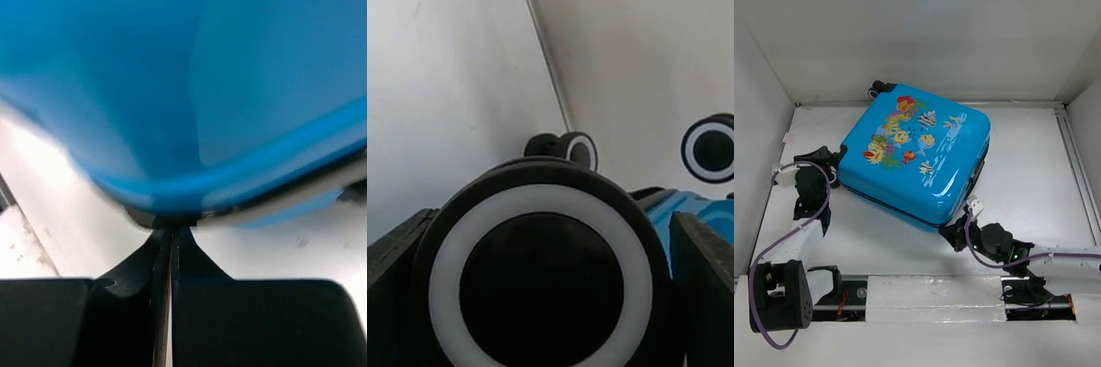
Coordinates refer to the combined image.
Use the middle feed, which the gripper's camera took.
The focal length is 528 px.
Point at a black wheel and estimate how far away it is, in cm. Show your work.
Location: (542, 299)
Endpoints: (427, 346), (654, 232)
Apparent size = √((654 − 427)² + (346 − 232)²) = 254 px
Real size ≈ 5.0 cm
Depth = focal length × real size ÷ apparent size = 528 × 5.0 ÷ 254 = 10.4 cm
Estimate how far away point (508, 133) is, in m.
0.463
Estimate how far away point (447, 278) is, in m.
0.103
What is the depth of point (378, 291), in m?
0.093
